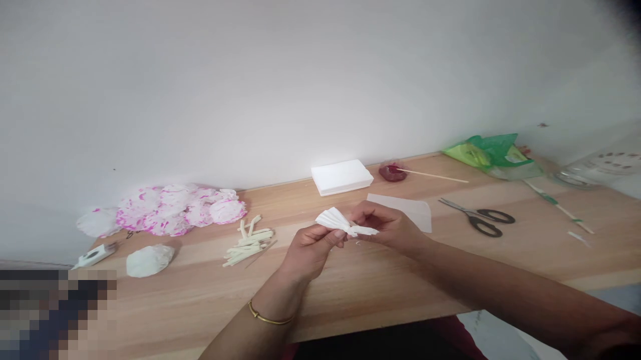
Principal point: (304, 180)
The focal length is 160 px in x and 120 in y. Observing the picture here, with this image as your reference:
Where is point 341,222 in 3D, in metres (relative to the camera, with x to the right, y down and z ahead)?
(0.056, 0.084, 0.239)

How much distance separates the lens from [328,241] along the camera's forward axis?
230 millimetres

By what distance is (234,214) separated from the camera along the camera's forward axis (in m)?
0.384

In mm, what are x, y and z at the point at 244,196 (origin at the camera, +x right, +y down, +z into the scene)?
(-173, 62, 463)

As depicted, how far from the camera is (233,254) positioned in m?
0.339

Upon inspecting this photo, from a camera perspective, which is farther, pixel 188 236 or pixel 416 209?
pixel 188 236

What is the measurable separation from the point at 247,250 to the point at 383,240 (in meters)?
0.273

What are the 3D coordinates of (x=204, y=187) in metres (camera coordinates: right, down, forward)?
(-0.260, 0.025, 0.414)

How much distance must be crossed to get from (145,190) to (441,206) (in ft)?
2.240

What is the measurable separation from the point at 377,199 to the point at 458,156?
27.4cm

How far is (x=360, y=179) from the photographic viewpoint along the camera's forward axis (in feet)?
1.249

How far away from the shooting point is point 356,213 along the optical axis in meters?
0.232

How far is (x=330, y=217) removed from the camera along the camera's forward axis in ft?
0.796

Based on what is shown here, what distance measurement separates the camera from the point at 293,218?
0.385 metres

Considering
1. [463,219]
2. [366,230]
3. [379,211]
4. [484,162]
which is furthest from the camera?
[484,162]

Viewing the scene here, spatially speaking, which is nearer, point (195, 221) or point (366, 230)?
point (366, 230)

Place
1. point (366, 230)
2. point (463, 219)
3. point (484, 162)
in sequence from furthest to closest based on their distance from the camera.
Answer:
point (484, 162), point (463, 219), point (366, 230)

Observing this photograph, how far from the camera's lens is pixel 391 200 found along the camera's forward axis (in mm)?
379

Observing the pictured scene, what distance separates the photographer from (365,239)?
221 mm

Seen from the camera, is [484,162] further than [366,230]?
Yes

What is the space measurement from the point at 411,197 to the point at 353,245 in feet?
0.681

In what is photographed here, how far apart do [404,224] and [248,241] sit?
0.310m

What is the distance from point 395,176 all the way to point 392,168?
1.92 inches
